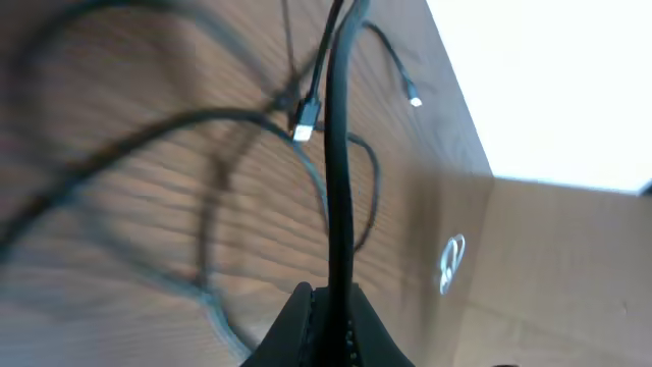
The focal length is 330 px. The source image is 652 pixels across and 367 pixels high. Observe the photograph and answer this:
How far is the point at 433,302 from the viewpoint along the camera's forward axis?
67.1 cm

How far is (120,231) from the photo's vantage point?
0.148 meters

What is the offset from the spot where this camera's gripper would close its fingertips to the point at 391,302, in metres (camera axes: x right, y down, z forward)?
(0.090, 0.132, 0.366)

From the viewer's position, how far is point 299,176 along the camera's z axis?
0.812 ft

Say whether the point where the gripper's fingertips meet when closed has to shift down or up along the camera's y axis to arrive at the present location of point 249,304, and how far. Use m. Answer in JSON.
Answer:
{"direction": "down", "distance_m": 0.048}

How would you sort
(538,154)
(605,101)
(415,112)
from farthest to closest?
(538,154) > (605,101) > (415,112)

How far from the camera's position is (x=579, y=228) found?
36.06 inches

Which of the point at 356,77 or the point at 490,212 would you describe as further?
the point at 490,212

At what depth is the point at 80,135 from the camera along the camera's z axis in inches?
5.09

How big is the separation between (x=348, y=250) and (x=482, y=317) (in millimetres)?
1071

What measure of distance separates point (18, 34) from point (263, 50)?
114 mm

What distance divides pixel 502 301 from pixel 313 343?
107.7cm

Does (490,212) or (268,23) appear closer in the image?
(268,23)

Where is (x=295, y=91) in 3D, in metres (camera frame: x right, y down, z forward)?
(-0.022, -0.064, 0.230)

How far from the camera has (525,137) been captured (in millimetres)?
770

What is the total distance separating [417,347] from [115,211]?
617 millimetres

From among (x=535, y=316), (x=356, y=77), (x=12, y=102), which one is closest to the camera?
(x=12, y=102)

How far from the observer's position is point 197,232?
0.593 feet

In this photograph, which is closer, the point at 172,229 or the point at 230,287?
the point at 172,229

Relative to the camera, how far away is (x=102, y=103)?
0.134 meters

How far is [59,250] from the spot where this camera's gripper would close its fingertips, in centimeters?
11.1

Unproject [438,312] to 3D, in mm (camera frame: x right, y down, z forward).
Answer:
(242, 282, 723)

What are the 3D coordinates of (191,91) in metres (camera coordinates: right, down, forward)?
(-0.069, -0.046, 0.165)

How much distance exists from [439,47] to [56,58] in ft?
1.497

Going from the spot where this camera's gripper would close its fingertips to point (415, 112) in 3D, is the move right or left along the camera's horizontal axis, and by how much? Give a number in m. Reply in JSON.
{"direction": "right", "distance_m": 0.113}

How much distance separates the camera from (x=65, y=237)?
0.427 ft

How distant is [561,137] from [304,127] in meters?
0.726
